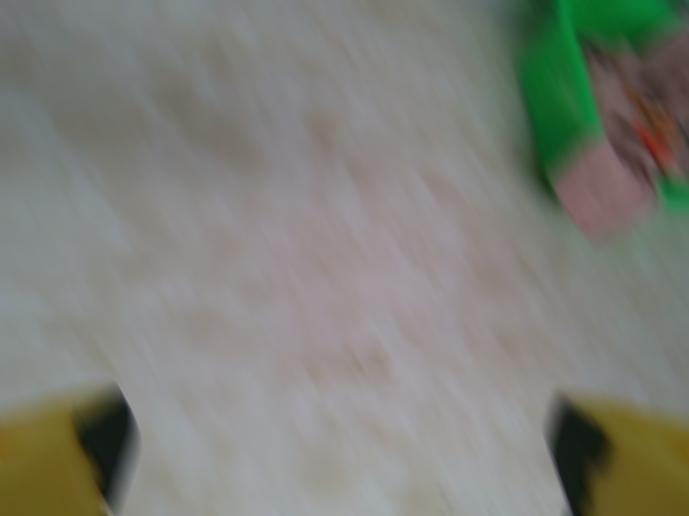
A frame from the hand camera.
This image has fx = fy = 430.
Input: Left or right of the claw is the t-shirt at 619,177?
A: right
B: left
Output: A: right
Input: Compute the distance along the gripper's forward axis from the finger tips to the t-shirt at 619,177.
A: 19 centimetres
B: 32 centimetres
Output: B: 32 centimetres
